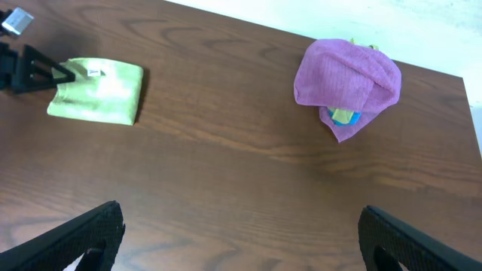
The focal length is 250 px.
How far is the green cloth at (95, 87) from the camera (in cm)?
48.4
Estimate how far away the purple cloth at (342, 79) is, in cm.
55.2
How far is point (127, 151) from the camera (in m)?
0.458
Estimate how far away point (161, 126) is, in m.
0.485
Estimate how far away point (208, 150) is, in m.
0.480
